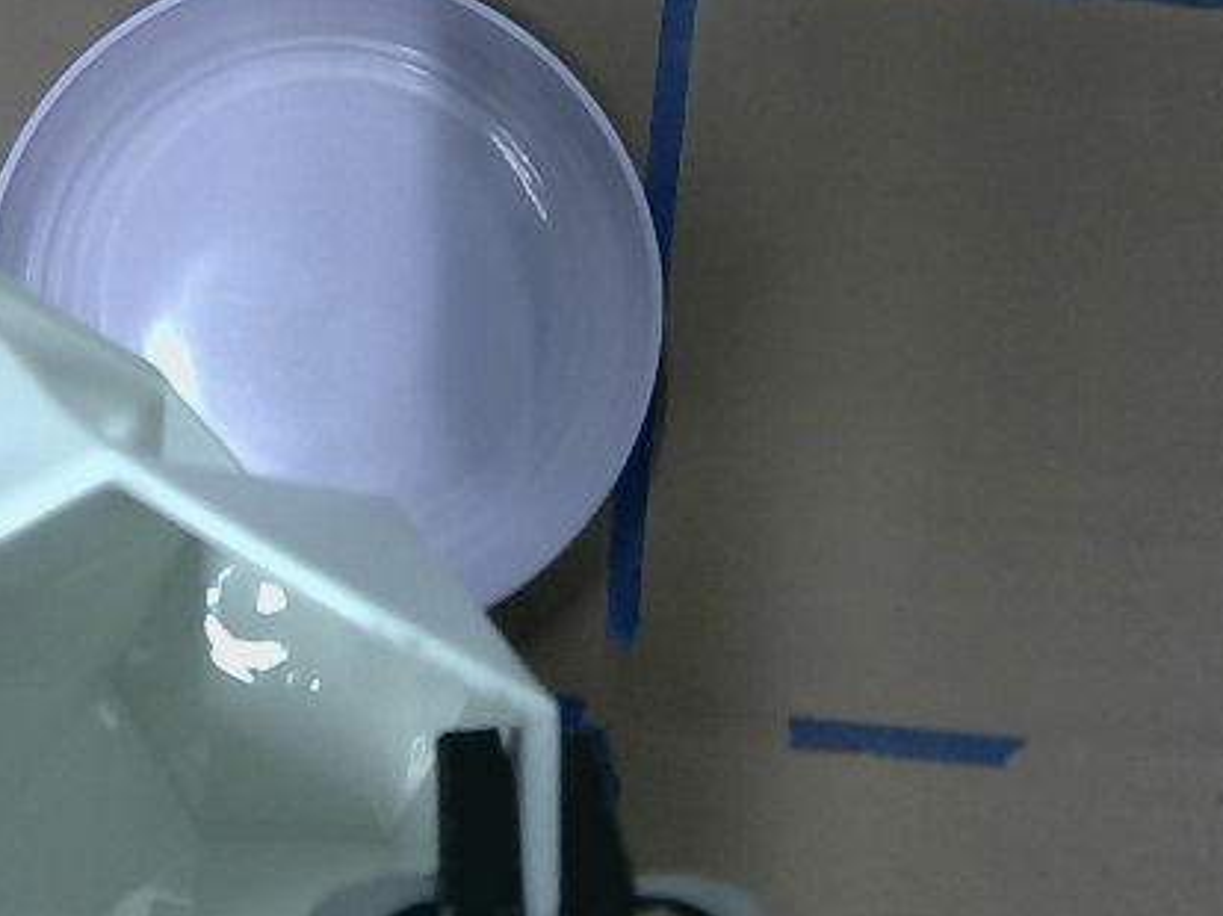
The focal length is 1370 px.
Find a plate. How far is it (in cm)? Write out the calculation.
Location: (329, 187)
Edge pixels: (114, 30), (630, 444)
Size in pixels = sqrt((630 - 114)^2 + (444 - 30)^2) = 662 px
True size: about 19.0 cm
Depth = focal length * true size / size in pixels = 1370 * 19.0 / 662 = 39.3 cm
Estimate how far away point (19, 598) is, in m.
0.191
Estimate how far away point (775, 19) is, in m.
0.415
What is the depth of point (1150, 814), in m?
0.428
